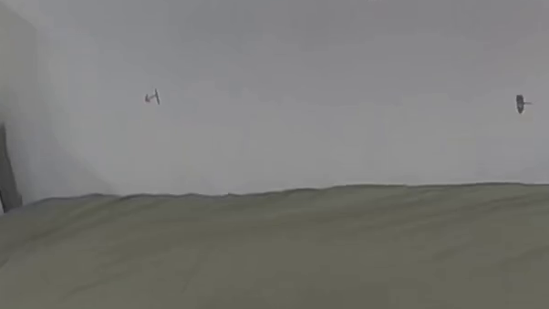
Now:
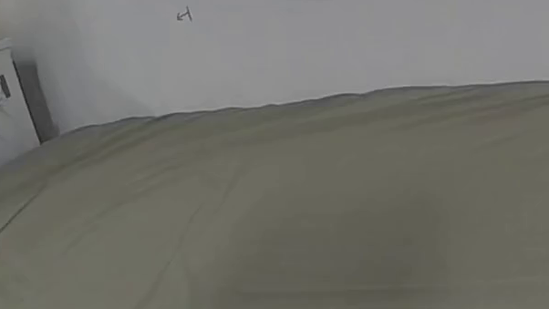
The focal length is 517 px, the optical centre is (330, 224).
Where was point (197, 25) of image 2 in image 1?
[164, 108]
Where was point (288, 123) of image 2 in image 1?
[246, 217]
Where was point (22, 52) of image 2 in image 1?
out of view
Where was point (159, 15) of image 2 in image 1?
[128, 94]
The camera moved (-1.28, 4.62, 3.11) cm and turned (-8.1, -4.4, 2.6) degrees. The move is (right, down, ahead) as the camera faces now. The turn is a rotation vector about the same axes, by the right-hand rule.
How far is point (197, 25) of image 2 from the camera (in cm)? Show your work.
Same point in image 1: (164, 108)
Lens distortion: too large to triangulate
Depth ~ 131.4 cm
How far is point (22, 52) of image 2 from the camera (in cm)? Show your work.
Same point in image 1: out of view, so can't triangulate
Depth ~ 150.6 cm
